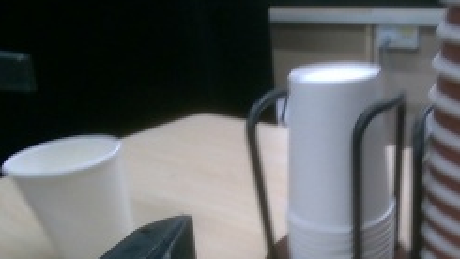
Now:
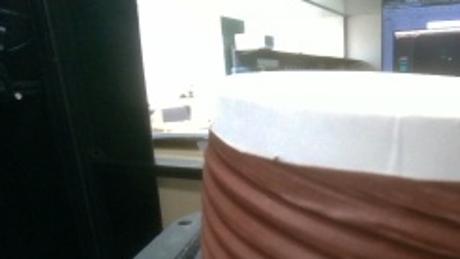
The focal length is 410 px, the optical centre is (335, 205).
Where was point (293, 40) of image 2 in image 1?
out of view
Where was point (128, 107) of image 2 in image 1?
out of view
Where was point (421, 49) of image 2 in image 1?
out of view
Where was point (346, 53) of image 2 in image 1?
out of view
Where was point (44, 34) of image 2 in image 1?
out of view
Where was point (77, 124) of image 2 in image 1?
out of view
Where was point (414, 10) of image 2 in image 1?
out of view
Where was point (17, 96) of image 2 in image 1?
out of view
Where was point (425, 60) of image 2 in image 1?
out of view
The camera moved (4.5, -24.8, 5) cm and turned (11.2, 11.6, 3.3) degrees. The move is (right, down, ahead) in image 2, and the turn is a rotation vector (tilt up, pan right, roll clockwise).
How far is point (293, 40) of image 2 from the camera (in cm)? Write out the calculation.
In image 1: out of view, so can't triangulate
Depth by eye ≈ 503.3 cm
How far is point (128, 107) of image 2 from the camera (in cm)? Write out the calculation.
In image 1: out of view, so can't triangulate
Depth by eye ≈ 123.4 cm
